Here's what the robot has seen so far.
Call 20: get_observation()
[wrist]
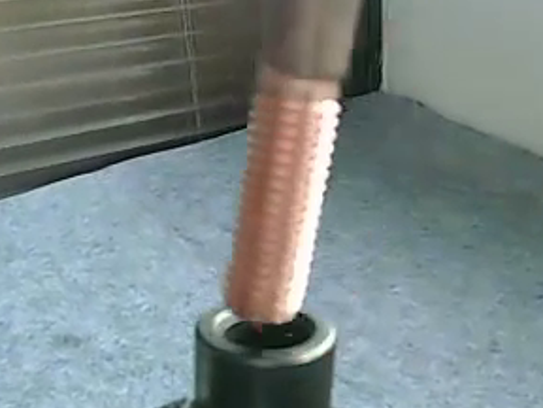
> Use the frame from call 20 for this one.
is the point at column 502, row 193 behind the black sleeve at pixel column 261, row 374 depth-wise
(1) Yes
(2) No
1
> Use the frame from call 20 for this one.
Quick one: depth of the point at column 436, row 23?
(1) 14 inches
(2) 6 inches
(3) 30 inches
3
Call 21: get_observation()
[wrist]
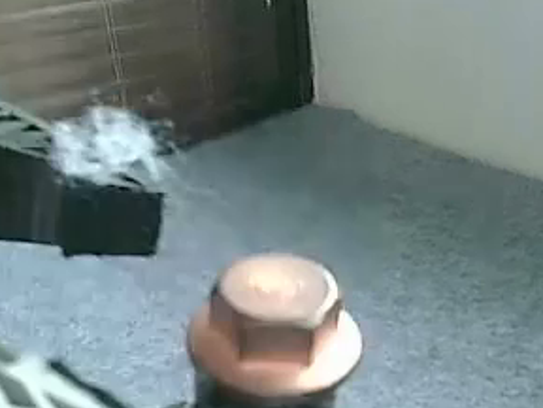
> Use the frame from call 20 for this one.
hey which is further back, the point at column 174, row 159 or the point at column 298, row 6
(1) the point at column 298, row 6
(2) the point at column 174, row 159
2
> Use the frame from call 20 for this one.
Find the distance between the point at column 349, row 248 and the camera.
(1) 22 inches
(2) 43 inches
1
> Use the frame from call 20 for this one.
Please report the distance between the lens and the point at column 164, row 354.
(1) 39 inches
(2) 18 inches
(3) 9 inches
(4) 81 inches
2
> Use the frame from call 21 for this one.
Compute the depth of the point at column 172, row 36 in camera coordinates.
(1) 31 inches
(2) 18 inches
1
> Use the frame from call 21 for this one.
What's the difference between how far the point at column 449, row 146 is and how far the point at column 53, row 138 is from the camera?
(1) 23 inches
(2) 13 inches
1
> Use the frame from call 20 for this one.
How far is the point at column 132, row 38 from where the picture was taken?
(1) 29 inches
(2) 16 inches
1
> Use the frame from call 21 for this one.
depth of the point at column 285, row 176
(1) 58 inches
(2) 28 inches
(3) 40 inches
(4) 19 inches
2
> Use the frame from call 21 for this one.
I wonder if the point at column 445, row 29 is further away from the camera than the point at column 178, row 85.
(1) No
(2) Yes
1
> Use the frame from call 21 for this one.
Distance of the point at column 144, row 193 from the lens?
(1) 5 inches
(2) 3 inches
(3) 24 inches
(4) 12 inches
1
